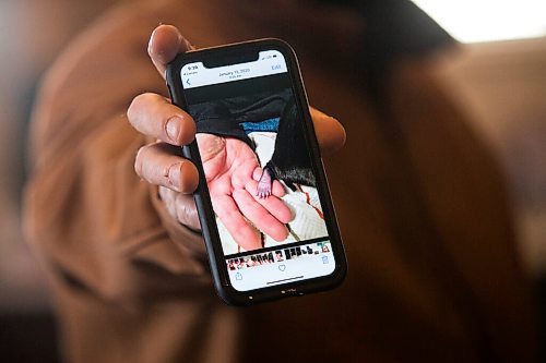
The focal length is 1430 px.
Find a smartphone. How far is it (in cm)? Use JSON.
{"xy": [257, 172], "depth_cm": 80.9}
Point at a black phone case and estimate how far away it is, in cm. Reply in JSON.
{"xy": [203, 189], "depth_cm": 79.7}
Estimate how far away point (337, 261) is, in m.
0.81
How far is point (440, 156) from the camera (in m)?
0.97
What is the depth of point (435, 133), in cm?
96.9
